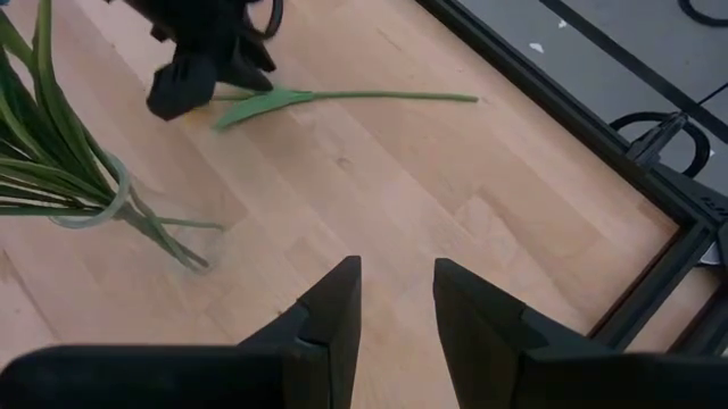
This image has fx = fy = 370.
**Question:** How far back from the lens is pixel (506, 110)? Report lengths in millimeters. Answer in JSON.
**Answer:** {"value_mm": 388}

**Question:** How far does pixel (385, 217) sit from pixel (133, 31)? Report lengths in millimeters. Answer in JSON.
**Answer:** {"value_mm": 356}

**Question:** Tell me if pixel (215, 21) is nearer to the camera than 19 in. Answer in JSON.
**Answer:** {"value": true}

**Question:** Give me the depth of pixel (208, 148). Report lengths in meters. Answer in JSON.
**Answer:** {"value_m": 0.37}

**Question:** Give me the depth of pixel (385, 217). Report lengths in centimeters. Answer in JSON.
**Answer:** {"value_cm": 35}

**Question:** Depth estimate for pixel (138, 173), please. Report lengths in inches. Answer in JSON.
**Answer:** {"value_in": 14}

